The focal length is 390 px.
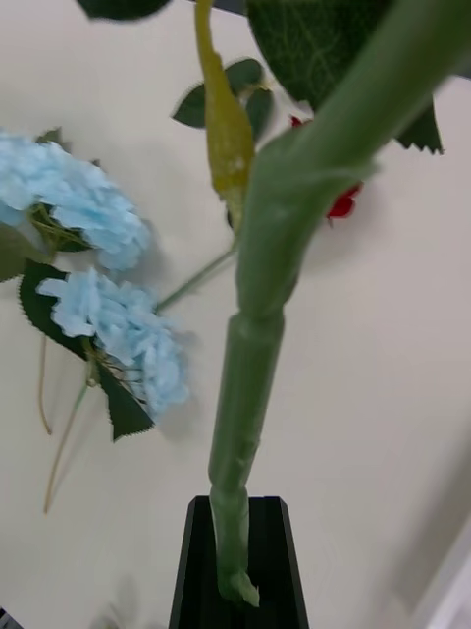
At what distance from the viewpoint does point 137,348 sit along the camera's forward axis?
1.137ft

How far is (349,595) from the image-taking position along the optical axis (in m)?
0.35

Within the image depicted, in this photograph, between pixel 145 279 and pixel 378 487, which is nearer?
pixel 378 487

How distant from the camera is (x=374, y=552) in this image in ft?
1.12

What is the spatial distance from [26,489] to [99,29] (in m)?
0.55

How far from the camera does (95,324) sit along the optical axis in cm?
32.9

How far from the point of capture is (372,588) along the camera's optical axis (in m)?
0.34

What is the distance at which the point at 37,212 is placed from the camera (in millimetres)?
403

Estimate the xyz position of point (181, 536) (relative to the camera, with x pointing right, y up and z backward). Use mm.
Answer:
(-51, -228, -396)

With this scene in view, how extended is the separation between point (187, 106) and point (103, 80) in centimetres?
12.2

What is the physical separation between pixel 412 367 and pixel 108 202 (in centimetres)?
31.8

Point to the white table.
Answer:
(373, 413)

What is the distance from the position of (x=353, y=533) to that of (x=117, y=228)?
0.35 metres

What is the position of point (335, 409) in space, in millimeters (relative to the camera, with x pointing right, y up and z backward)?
(97, -87, -358)

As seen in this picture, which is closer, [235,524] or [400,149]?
[235,524]

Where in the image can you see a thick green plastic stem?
(257, 324)

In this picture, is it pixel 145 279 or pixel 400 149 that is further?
pixel 145 279

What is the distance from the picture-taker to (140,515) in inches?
16.12

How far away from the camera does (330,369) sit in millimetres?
360
